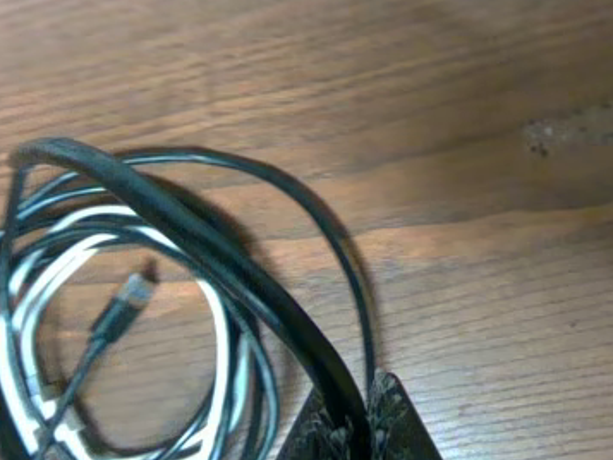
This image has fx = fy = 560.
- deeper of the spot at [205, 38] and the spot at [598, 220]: The spot at [205, 38]
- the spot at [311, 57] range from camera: 242mm
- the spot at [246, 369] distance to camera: 229mm
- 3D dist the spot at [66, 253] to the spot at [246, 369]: 97mm
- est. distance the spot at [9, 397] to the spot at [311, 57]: 197mm
